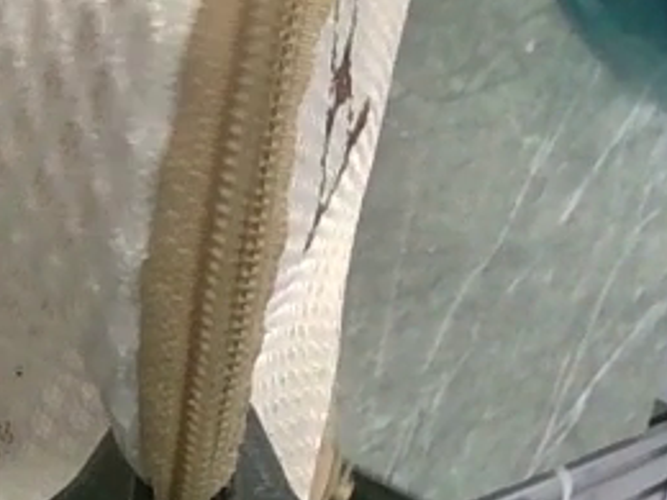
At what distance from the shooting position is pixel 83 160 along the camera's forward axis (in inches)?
4.12

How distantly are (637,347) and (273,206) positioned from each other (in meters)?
0.565

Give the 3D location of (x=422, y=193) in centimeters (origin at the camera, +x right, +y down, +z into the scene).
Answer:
(3.1, -2.0, 41.3)

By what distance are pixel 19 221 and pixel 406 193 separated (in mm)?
299

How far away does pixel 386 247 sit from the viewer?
406mm

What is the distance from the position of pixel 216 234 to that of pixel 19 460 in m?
0.054

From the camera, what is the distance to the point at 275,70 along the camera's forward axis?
0.307ft

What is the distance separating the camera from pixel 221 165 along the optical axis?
0.316 ft

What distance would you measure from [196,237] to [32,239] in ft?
0.074

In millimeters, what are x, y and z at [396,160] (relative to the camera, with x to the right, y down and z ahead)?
(21, -31, 393)

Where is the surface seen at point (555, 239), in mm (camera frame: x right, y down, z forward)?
(99, -4, 510)

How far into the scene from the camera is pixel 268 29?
9.2cm

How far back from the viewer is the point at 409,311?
0.432 meters

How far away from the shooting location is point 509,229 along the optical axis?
47.2 centimetres

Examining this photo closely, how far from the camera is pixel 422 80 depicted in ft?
1.278

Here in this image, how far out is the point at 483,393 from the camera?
50.5 centimetres
